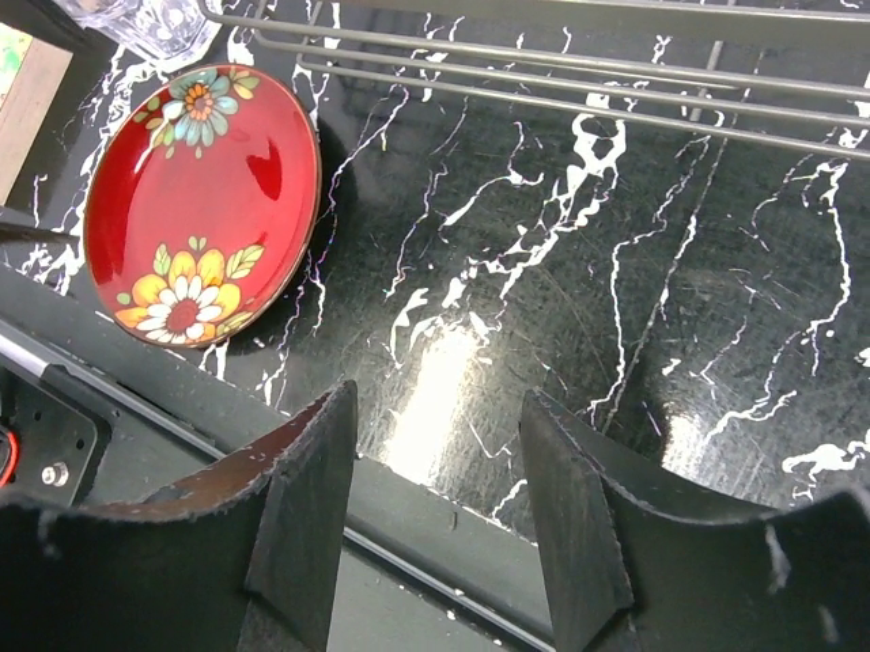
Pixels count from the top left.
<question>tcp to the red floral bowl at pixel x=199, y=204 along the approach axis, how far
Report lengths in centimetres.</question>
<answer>Along the gripper's pointing direction, the red floral bowl at pixel x=199, y=204 lies ahead of the fingertips by 16.7 centimetres.</answer>
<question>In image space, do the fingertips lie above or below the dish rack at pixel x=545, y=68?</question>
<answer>In the image, the fingertips are below the dish rack at pixel x=545, y=68.</answer>
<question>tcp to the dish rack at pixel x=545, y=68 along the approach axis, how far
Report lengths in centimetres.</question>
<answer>Along the gripper's pointing direction, the dish rack at pixel x=545, y=68 lies ahead of the fingertips by 17.6 centimetres.</answer>
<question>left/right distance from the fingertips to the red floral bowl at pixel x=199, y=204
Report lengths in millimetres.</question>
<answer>For the fingers to line up with the red floral bowl at pixel x=199, y=204, the hand should shift 134 millimetres left.</answer>
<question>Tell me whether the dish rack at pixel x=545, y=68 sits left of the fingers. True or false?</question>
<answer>False</answer>
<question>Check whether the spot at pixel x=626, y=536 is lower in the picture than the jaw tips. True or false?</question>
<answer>True.</answer>
